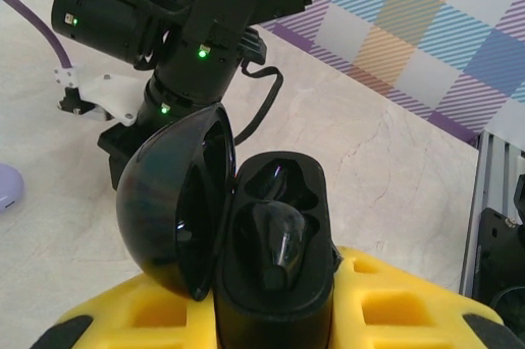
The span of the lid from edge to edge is 2cm.
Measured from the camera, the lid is 6cm away.
